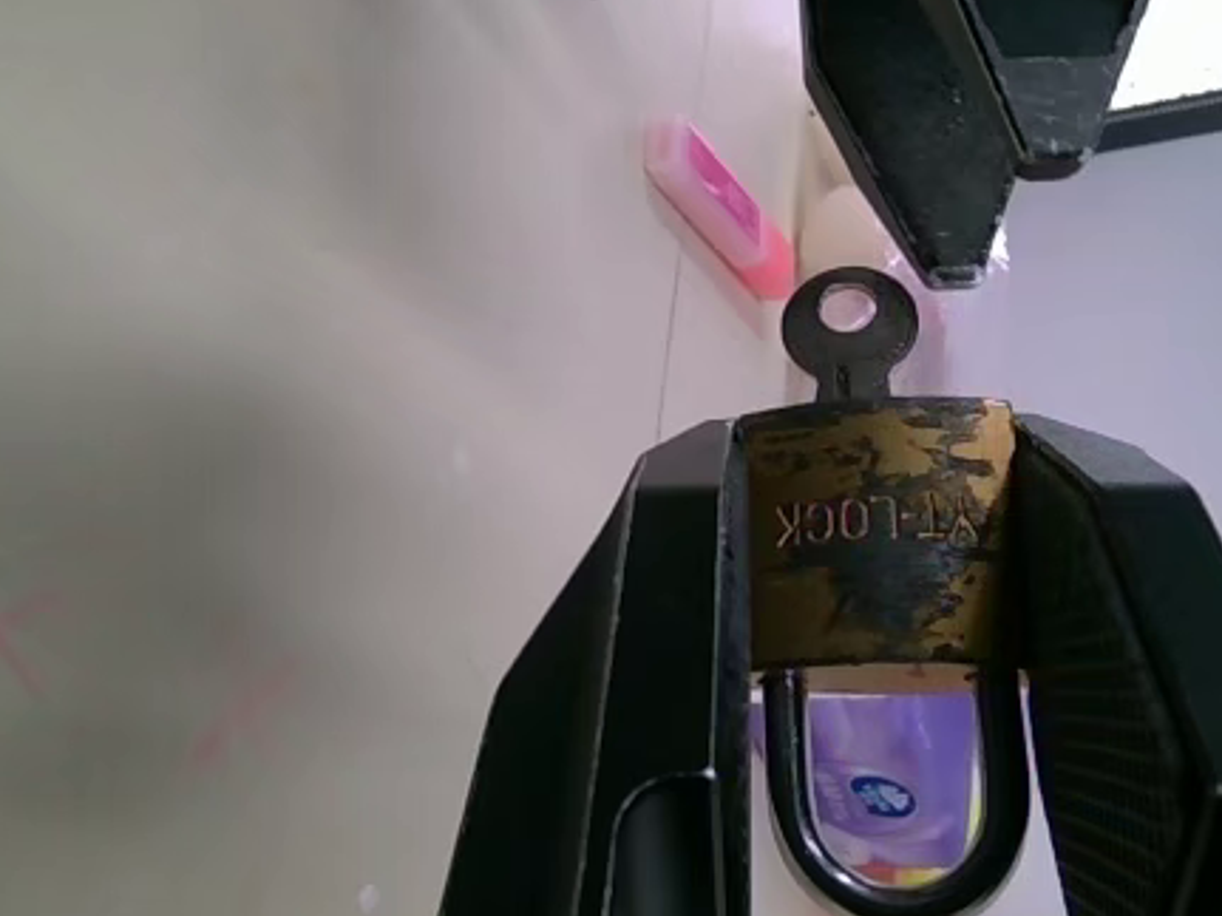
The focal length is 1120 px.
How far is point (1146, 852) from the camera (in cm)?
6.2
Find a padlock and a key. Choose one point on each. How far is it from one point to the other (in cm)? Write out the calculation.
Padlock: pixel (883, 534), depth ≈ 8.9 cm
Key: pixel (854, 338), depth ≈ 10.4 cm
Offset across the image ≈ 1.6 cm
Depth offset = 10.4 - 8.9 = 1.5 cm
Total distance = √(offset across the image² + depth offset²) = √(1.6² + 1.5²) = 2.2 cm
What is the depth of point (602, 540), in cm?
8.0
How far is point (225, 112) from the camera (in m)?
0.173
